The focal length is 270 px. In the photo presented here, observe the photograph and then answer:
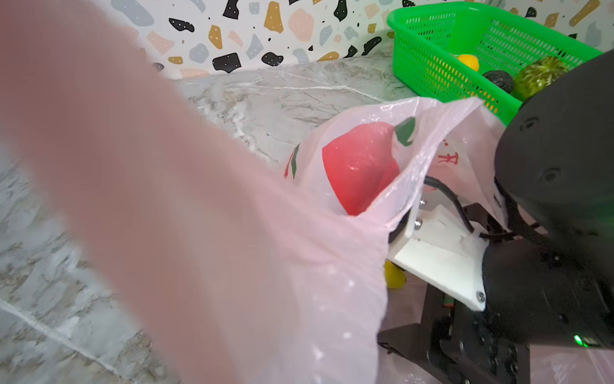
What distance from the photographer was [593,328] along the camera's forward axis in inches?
4.82

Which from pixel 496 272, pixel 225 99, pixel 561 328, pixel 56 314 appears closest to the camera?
pixel 561 328

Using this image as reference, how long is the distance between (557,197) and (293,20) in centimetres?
61.3

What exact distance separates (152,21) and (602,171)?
623 millimetres

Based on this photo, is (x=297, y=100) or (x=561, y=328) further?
(x=297, y=100)

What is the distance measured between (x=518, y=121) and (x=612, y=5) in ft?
2.310

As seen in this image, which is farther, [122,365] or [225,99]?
[225,99]

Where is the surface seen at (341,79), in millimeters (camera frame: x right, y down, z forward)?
(70, -214, 571)

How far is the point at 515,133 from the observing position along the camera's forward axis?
107 millimetres

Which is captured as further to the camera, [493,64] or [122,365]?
[493,64]

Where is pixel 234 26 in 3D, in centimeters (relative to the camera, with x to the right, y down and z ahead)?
(-14.5, -30.5, 55.4)

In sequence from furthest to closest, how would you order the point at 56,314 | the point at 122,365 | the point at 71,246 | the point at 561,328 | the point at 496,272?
the point at 71,246 > the point at 56,314 > the point at 122,365 > the point at 496,272 > the point at 561,328

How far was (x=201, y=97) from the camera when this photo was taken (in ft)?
1.660

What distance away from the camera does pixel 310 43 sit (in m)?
0.630

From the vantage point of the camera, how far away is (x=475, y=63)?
53.4 centimetres

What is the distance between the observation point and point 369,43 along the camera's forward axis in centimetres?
68.1

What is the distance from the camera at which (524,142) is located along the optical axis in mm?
102

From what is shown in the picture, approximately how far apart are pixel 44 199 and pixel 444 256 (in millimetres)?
454

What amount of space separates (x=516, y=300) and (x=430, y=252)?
48 millimetres

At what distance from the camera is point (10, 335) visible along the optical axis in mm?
239

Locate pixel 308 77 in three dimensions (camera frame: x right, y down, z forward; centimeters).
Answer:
(0.3, -21.8, 57.2)

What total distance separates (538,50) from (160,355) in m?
0.737

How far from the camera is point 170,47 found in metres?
0.536
